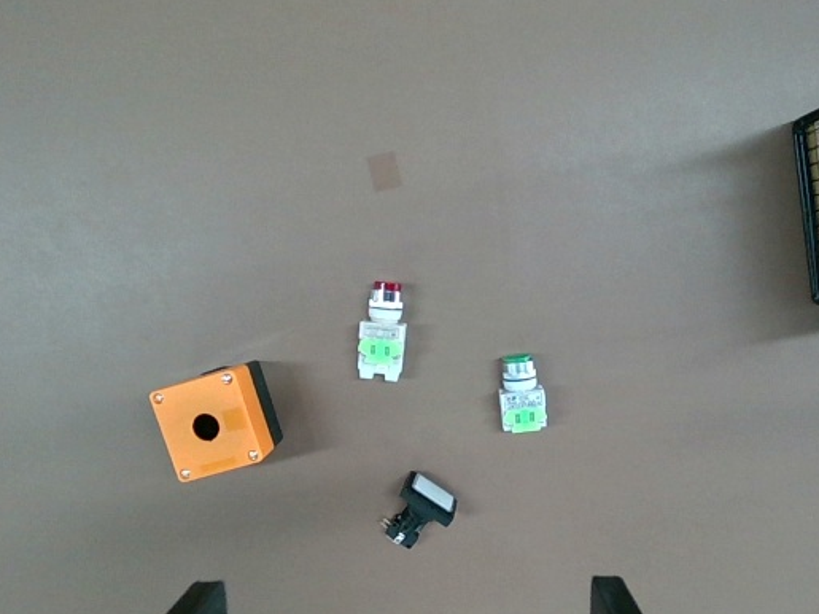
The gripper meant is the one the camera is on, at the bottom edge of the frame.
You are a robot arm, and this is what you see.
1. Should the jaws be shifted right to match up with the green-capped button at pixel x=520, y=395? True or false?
True
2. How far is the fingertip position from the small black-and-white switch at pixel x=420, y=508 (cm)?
37.2
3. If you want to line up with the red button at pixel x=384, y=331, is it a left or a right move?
left
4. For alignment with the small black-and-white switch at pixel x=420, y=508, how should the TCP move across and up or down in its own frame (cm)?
left by 1.7, down by 9.7
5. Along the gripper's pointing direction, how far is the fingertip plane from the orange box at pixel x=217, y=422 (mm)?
329
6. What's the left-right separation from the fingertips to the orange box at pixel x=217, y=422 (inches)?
left by 7.0
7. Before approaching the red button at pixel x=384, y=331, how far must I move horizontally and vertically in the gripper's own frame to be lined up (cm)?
left by 4.6, up by 5.5
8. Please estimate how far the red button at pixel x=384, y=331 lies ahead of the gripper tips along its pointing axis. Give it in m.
0.352
